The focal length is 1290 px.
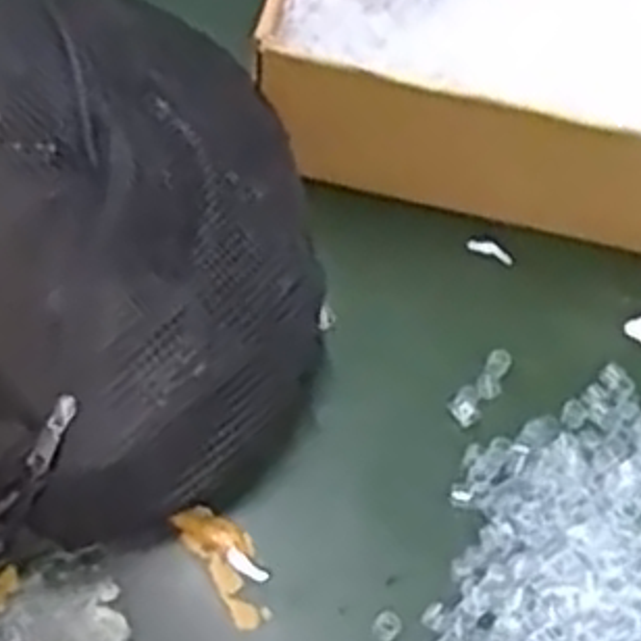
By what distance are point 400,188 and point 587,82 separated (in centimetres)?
8.9

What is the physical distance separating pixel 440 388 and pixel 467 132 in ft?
0.369

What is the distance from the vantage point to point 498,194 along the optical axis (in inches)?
23.12

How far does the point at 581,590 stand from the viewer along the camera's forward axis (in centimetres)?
46.9

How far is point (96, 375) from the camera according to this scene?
0.453m

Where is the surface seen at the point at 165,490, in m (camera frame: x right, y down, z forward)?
(-0.057, 0.063, 0.472)

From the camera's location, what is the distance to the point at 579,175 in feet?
1.869

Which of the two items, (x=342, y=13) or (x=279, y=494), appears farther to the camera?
(x=342, y=13)

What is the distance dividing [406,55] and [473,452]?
0.571 ft

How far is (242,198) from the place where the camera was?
515 mm

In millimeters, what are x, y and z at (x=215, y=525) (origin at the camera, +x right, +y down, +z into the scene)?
(-40, 78, 487)

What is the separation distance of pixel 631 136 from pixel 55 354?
0.254 m

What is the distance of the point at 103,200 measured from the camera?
48.8 cm

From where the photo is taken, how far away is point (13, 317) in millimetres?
483

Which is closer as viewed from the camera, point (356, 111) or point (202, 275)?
point (202, 275)

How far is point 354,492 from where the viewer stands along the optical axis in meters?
0.504

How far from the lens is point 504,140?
570 mm

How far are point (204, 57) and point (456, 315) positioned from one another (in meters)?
0.160

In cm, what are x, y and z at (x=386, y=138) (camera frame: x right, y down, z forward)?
(2.7, -7.8, 57.8)

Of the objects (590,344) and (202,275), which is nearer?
(202,275)

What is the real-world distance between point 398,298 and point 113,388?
6.41 inches
